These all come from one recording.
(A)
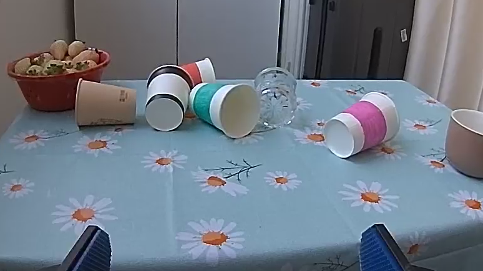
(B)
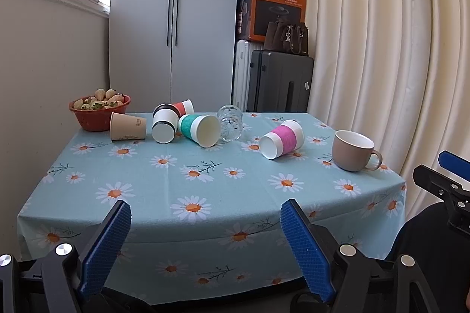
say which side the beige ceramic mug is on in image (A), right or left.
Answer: Right
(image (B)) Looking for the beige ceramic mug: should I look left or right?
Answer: Right
